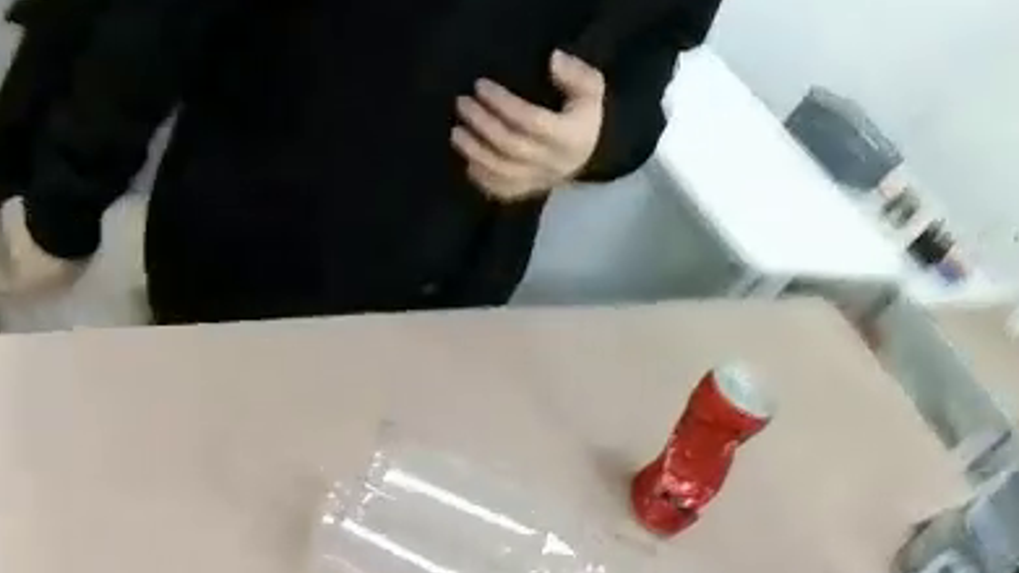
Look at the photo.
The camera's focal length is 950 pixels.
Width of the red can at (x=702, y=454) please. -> The red can at (x=702, y=454) has a width of 1.9 inches.
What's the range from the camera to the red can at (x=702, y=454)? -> The red can at (x=702, y=454) appears at a camera distance of 24.3 inches.
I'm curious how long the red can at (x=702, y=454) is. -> In the real world, the longest dimension of the red can at (x=702, y=454) is about 5.0 inches.
